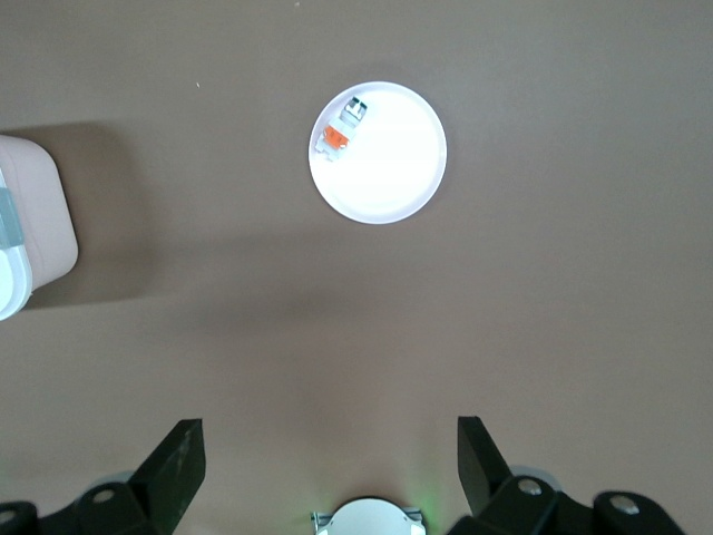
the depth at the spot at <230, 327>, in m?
That's 0.657 m.

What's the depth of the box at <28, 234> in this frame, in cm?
51.1 cm, roughly.

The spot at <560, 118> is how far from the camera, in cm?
Roughly 57.5 cm.

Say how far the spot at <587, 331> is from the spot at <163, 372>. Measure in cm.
Approximately 65.9 cm.

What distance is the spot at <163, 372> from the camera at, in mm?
Roughly 679 mm from the viewpoint.

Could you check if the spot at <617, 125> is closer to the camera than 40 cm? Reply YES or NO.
NO

